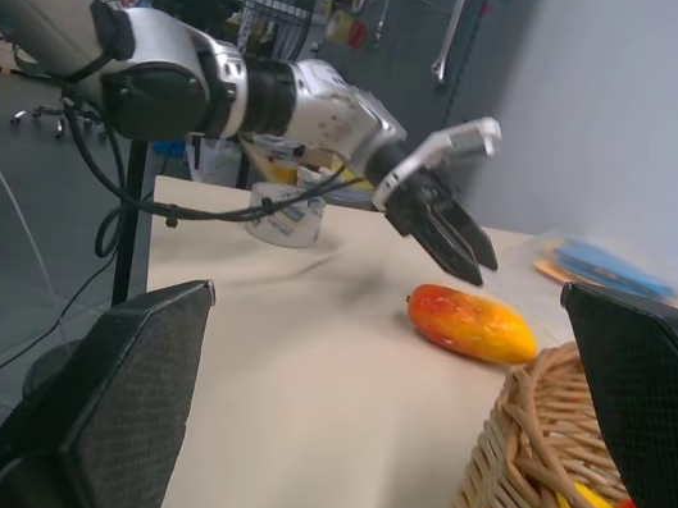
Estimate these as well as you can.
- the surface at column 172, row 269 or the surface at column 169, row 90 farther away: The surface at column 172, row 269
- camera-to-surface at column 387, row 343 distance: 40.6 centimeters
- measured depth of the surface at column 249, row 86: 37.1 centimeters
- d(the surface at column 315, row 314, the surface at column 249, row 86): 18.3 centimeters
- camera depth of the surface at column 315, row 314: 41.9 centimeters
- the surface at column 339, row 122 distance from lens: 41.5 centimeters
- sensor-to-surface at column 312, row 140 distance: 42.3 centimeters
